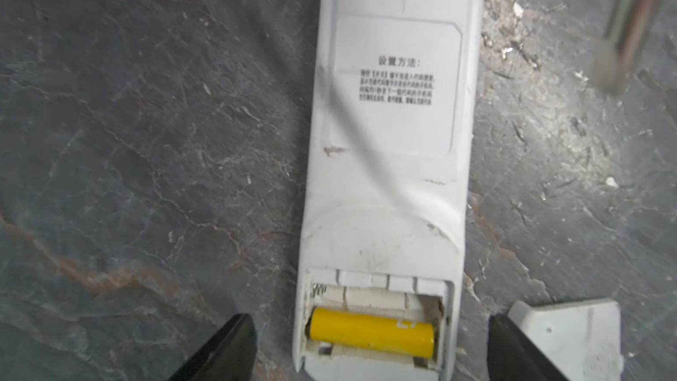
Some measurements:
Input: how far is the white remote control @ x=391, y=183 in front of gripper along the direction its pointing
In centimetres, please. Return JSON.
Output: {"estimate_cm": 2.5}
